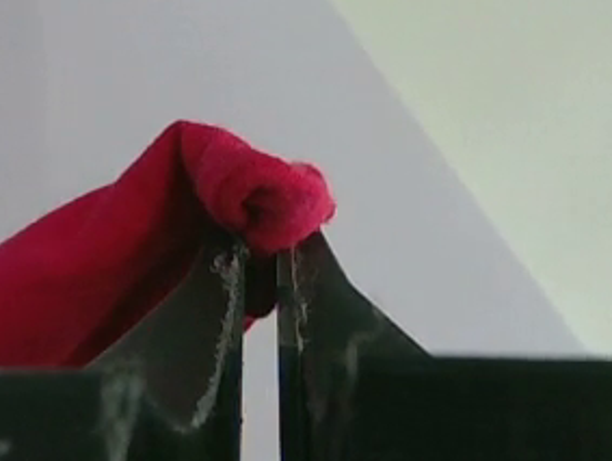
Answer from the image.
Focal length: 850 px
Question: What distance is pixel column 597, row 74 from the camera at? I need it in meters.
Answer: It's roughly 0.975 meters from the lens.

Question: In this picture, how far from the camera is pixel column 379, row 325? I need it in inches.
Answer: Pixel column 379, row 325 sits about 3.8 inches away.

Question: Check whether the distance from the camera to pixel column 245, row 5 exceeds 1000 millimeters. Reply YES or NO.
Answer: NO

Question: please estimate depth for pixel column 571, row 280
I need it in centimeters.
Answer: Somewhere near 103.6 centimeters.

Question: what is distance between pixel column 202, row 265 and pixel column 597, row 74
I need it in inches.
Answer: It comes to 37.2 inches.

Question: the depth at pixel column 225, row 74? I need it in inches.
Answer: Maybe 26.1 inches.

